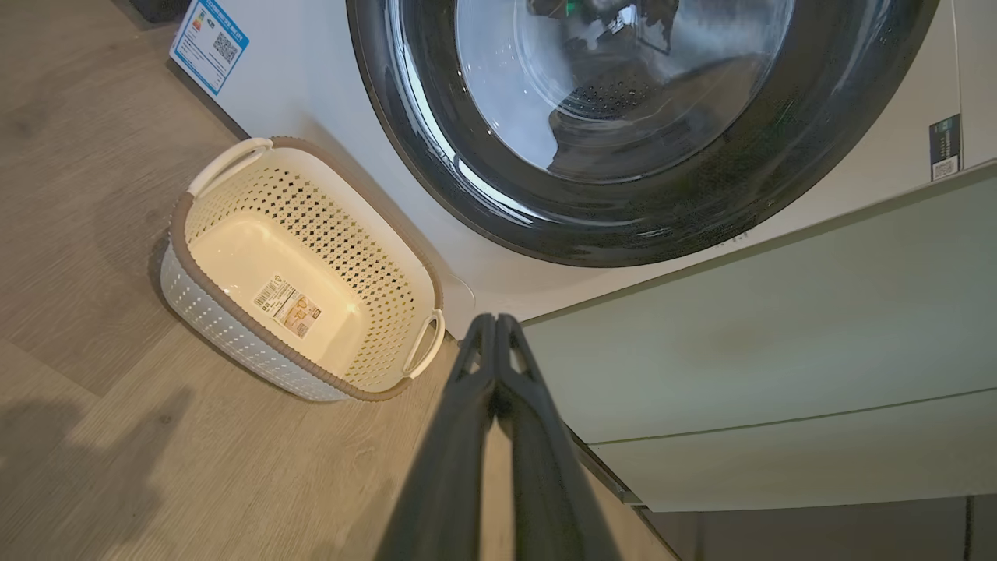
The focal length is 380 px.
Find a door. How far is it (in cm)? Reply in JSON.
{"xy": [436, 172], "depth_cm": 45.2}
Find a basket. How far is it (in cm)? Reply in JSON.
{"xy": [177, 225], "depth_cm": 31.9}
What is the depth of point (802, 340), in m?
0.54
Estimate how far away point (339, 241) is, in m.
0.55
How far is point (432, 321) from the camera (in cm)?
53.5
